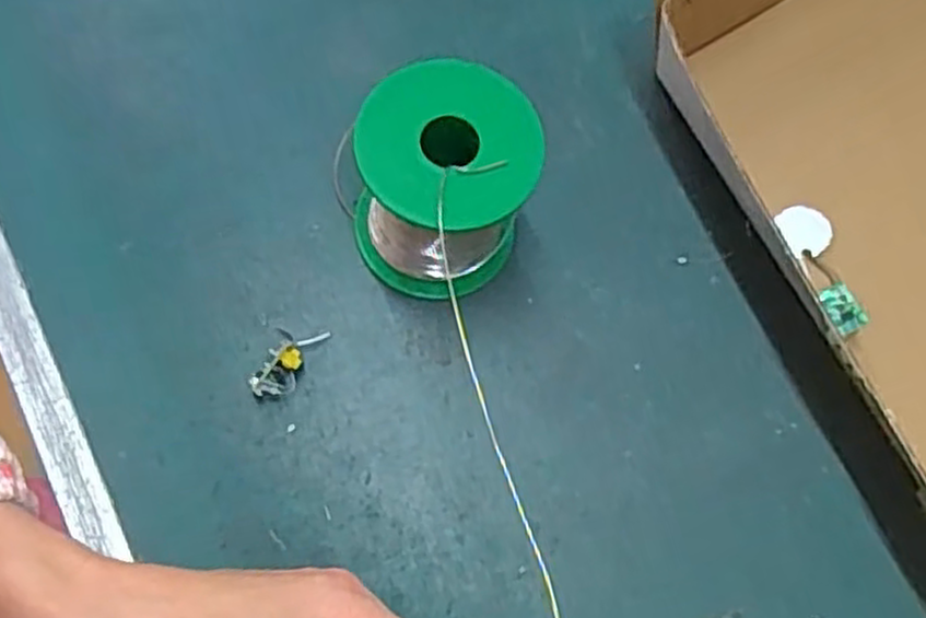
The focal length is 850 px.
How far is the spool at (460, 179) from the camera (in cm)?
34.5
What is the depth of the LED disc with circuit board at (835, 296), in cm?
36.9
